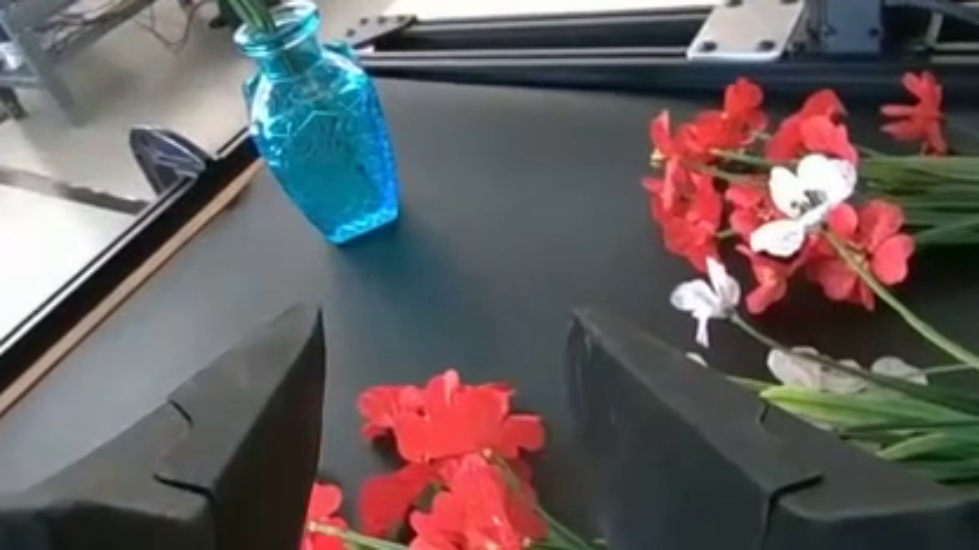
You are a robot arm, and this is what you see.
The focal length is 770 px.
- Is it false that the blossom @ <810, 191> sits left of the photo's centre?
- Yes
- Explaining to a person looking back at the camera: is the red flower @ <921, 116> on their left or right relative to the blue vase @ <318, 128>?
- Left
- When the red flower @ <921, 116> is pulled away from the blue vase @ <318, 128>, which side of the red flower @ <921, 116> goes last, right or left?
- Left
